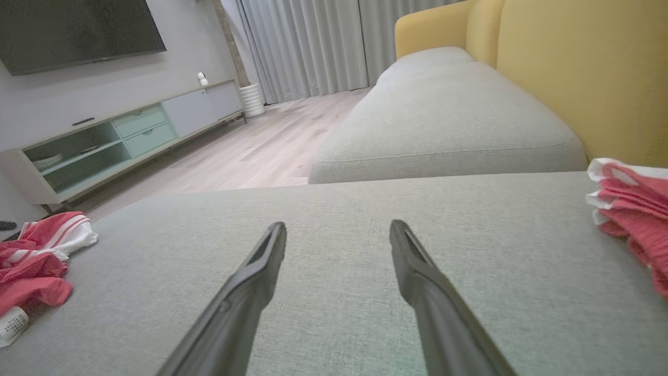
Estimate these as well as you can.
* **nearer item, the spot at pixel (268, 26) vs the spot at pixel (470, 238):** spot at pixel (470, 238)
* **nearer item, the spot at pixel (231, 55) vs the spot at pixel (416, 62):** spot at pixel (416, 62)
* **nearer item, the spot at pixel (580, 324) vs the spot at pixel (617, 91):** spot at pixel (580, 324)
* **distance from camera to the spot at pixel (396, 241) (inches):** 3.8
